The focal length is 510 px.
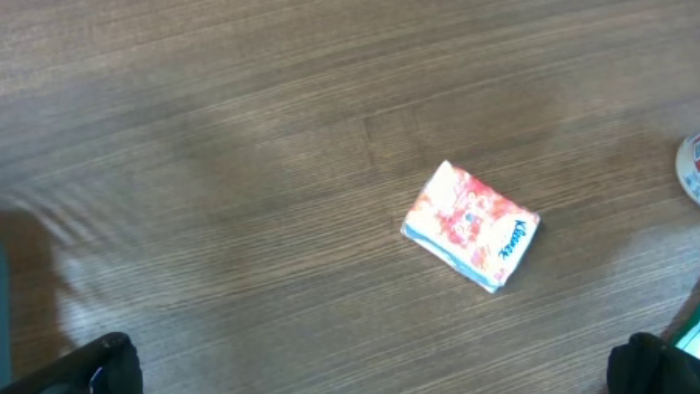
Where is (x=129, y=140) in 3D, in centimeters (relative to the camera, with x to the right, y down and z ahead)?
(-15.3, -4.0, 35.9)

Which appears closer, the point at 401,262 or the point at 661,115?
the point at 401,262

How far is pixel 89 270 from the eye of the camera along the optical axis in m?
0.33

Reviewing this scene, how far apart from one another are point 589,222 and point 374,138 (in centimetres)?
16.1

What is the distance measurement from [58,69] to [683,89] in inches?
18.75

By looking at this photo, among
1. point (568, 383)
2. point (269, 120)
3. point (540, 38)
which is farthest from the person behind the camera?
point (540, 38)

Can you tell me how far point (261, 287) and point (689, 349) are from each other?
26.8 cm

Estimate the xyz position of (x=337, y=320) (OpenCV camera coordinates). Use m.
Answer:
(-0.007, 0.077, 0.319)

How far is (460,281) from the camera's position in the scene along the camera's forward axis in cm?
32.7

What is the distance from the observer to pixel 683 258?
33.2cm

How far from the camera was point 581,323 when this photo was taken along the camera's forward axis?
12.52 inches

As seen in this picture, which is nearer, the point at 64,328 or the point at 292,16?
the point at 64,328

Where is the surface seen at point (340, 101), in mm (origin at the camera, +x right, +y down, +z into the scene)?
(-6, -70, 370)

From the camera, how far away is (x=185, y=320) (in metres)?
0.32

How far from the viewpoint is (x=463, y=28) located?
39.2 cm

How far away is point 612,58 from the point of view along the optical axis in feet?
1.26

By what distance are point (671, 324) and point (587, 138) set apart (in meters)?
0.14

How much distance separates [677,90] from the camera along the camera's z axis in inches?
14.76

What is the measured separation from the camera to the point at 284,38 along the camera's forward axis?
1.272 feet

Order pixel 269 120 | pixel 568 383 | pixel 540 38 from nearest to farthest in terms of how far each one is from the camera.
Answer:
1. pixel 568 383
2. pixel 269 120
3. pixel 540 38

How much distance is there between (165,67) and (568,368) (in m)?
0.35

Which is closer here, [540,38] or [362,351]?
[362,351]

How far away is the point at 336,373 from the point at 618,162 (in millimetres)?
248
